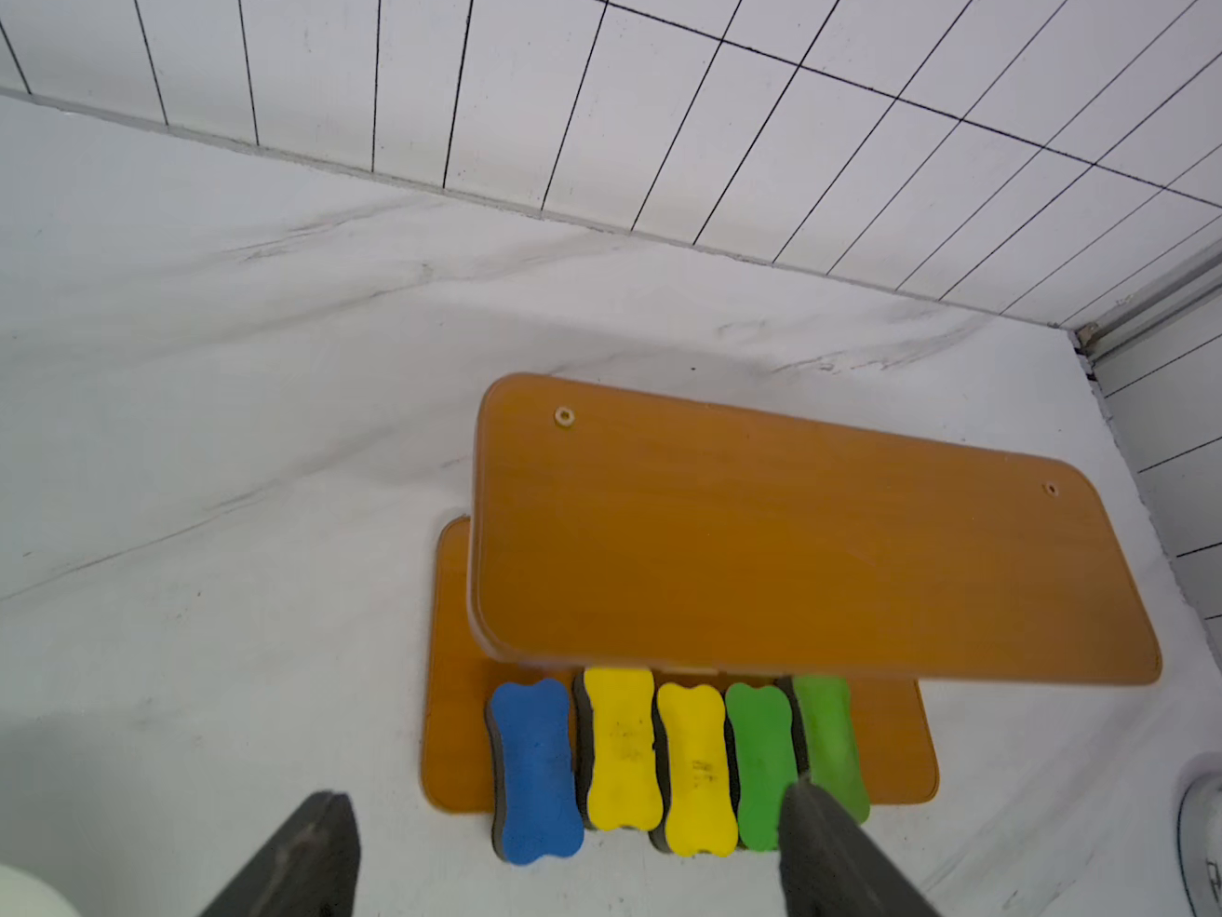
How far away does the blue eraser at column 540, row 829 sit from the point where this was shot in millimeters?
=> 270 mm
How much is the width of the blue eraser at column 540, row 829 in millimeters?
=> 35 mm
